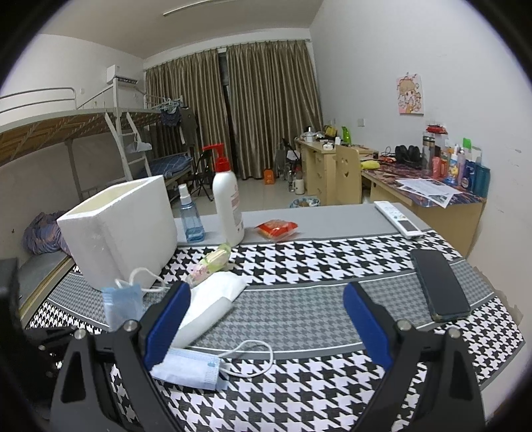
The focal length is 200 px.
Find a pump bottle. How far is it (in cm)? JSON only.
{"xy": [226, 206], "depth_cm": 36.5}
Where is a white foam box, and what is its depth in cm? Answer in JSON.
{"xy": [123, 229], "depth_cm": 24.8}
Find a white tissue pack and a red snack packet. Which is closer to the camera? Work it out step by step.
White tissue pack: at (213, 299), depth ~ 26.6 cm
Red snack packet: at (278, 228), depth ~ 40.6 cm
Compare the depths: 26.6 < 40.6
Closer to the camera: white tissue pack
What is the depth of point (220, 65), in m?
2.937
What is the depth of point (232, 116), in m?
3.354
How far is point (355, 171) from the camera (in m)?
0.981
